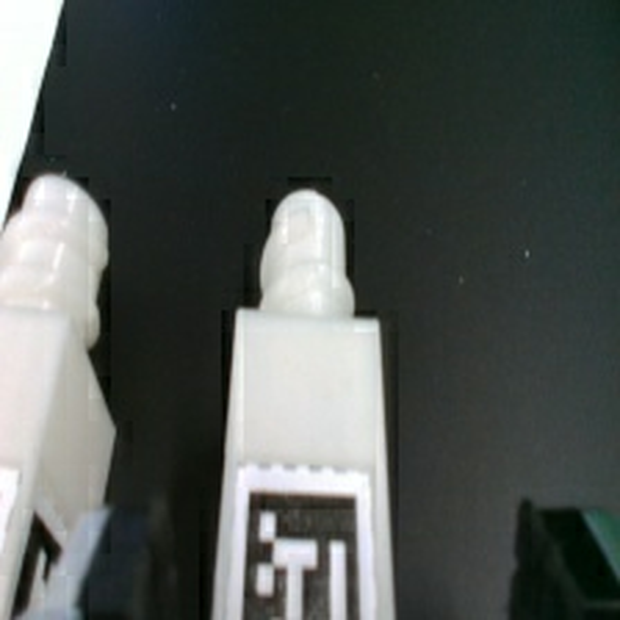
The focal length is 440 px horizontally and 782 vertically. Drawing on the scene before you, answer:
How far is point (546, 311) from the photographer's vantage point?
0.136m

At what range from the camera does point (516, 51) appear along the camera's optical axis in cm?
17.8

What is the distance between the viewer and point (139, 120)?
0.497ft

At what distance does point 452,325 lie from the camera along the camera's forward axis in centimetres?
13.2

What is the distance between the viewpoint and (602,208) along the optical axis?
152 millimetres

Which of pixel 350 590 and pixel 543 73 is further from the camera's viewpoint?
pixel 543 73

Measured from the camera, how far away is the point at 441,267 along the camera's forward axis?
5.50 inches

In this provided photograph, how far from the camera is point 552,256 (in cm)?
14.4

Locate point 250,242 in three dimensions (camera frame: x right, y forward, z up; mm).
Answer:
(-20, 137, 11)

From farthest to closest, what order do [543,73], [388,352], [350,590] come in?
1. [543,73]
2. [388,352]
3. [350,590]

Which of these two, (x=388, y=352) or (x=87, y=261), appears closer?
(x=87, y=261)

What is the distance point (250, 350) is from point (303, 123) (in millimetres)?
81

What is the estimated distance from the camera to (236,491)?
78 millimetres

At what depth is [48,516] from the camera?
3.00 inches

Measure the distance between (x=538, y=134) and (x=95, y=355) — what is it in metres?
0.155

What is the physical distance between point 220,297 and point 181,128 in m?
0.044

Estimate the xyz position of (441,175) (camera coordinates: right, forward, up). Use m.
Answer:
(0.044, 0.153, 0.025)

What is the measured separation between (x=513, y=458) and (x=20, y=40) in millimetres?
181

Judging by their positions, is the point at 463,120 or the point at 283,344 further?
the point at 463,120

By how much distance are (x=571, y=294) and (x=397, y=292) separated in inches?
2.21

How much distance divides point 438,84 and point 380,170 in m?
0.037

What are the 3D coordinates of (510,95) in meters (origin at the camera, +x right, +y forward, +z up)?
(0.075, 0.169, 0.045)

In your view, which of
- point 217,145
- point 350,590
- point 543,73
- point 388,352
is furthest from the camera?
point 543,73
